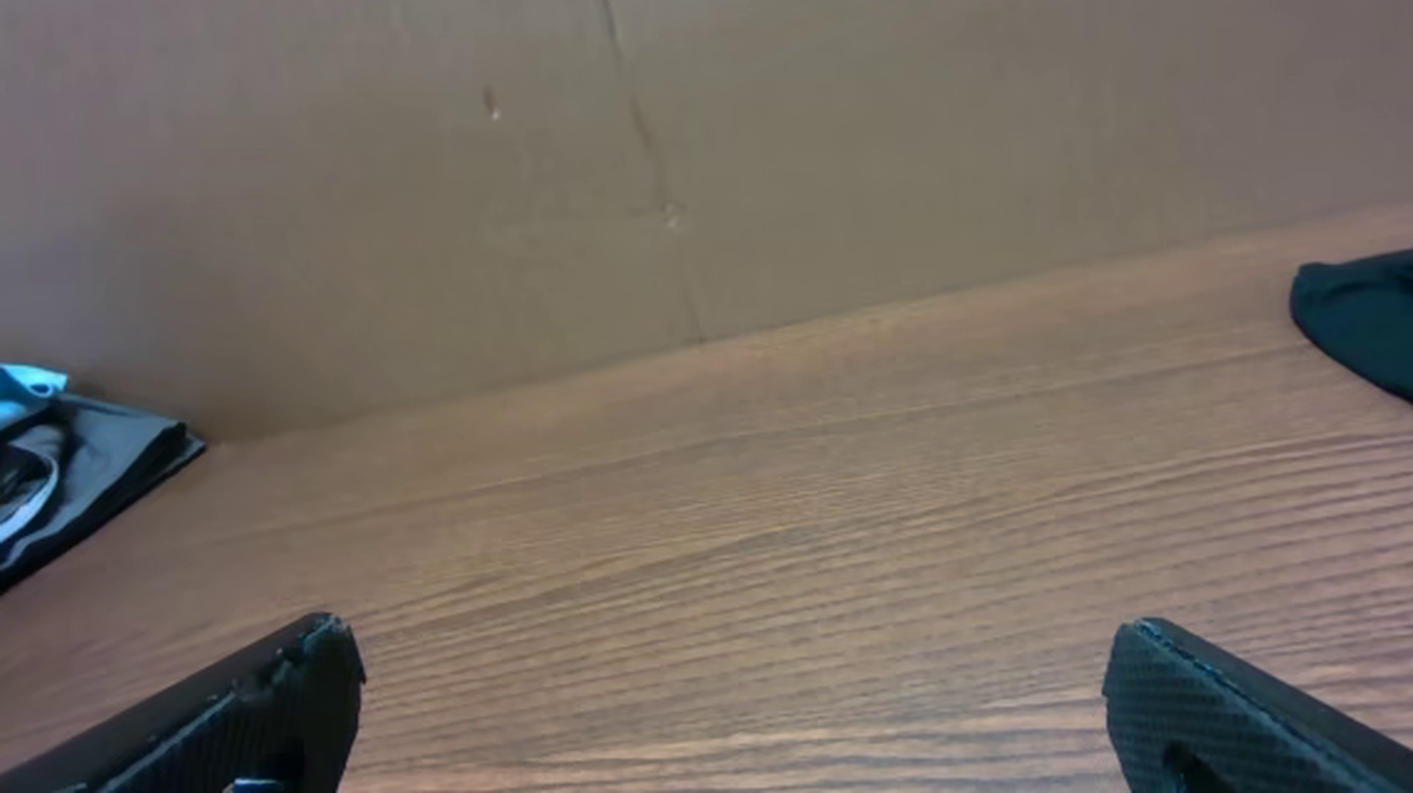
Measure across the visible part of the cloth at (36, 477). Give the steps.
True size ≈ 9.3 cm
Endpoints: (8, 436), (79, 540)
Size in pixels = √((79 - 8)² + (540 - 436)²) = 126 px
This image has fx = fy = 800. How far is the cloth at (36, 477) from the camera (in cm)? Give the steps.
Distance from the camera = focal length × true size / size in pixels = 800 × 9.3 / 126 = 59.0 cm
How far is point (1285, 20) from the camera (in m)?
0.512
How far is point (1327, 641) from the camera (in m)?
0.275
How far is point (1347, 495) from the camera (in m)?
0.330
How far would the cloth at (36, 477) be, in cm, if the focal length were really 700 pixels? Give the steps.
Distance from the camera = focal length × true size / size in pixels = 700 × 9.3 / 126 = 51.7 cm
